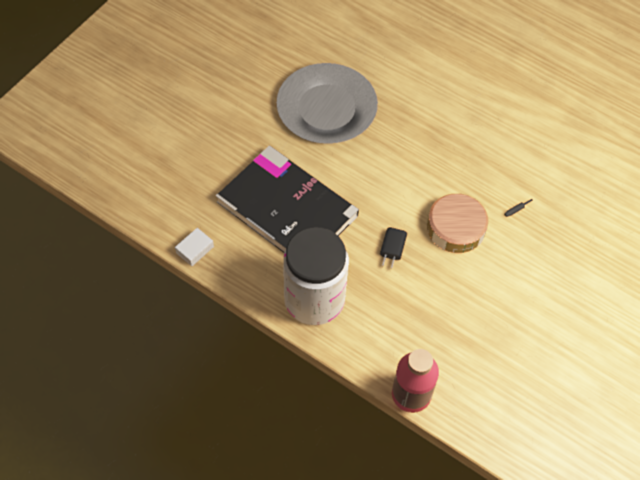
est. distance the can at pixel (x=457, y=223) to the book at pixel (x=284, y=200) = 0.25 m
measured depth of the can at pixel (x=457, y=223) = 1.41 m
the book at pixel (x=284, y=200) range from camera = 1.45 m
the jar at pixel (x=315, y=275) z distance from camera = 1.26 m
3D distance between the plug at pixel (x=393, y=244) and the jar at pixel (x=315, y=275) = 0.20 m
the plug at pixel (x=393, y=244) depth value = 1.42 m
lens-to-spot at pixel (x=247, y=334) distance = 2.22 m
closer to camera (the spot at pixel (x=465, y=475) vs the spot at pixel (x=397, y=76)) = The spot at pixel (x=397, y=76)
